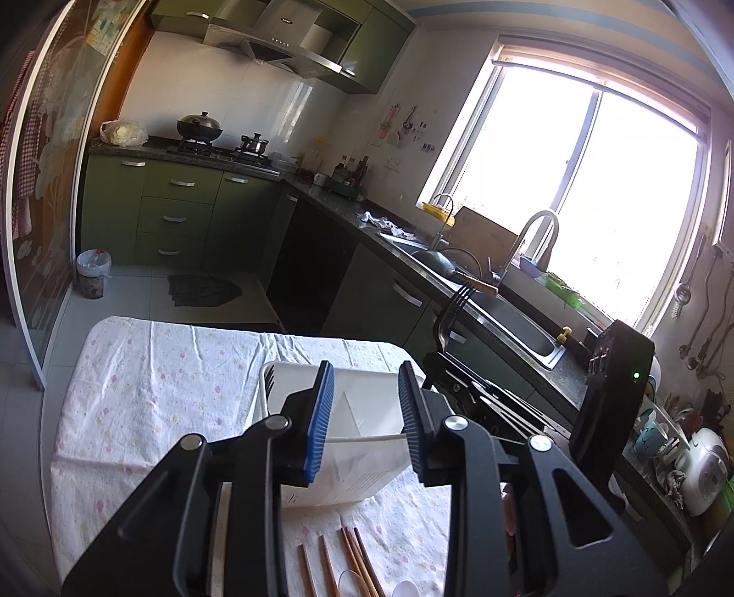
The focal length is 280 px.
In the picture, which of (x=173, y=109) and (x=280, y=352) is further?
(x=173, y=109)

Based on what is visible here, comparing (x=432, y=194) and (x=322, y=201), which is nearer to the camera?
(x=322, y=201)

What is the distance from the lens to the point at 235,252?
1745 mm

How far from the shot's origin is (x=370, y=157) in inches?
72.70

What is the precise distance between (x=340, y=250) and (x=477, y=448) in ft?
3.759

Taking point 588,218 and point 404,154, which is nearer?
point 588,218

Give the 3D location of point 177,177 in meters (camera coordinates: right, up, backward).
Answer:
(-1.051, 0.690, -1.218)

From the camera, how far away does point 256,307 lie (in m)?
1.703

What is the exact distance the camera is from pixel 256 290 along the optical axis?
6.095 feet

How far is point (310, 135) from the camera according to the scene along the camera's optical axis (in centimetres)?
206.2

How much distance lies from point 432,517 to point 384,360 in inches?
12.21

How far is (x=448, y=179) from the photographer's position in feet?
5.131

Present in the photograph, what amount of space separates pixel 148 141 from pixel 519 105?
90.65 inches

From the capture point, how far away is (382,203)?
5.864 feet

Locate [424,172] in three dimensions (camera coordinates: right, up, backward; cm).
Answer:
(35.9, 77.1, -154.7)

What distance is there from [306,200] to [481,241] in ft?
2.979

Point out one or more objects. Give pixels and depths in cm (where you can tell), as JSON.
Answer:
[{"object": "sink", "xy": [514, 322], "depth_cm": 102.6}, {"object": "white flowered cloth", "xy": [161, 368], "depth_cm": 28.9}, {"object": "white spoon", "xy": [406, 589]}, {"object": "standing fork", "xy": [269, 379], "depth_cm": 18.4}, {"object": "holder", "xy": [294, 372], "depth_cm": 19.3}]

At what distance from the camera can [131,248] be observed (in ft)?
4.133
